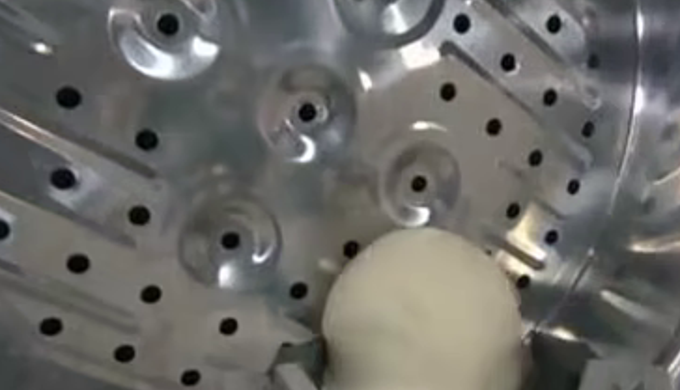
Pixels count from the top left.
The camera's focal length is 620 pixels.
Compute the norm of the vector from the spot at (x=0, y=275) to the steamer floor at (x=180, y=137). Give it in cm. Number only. 7.0
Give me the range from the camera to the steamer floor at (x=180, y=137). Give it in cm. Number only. 20.6
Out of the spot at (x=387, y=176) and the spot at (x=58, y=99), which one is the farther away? spot at (x=387, y=176)
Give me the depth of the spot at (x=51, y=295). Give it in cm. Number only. 20.9
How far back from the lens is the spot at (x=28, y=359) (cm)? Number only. 21.2
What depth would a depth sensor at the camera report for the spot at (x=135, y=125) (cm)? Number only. 20.2
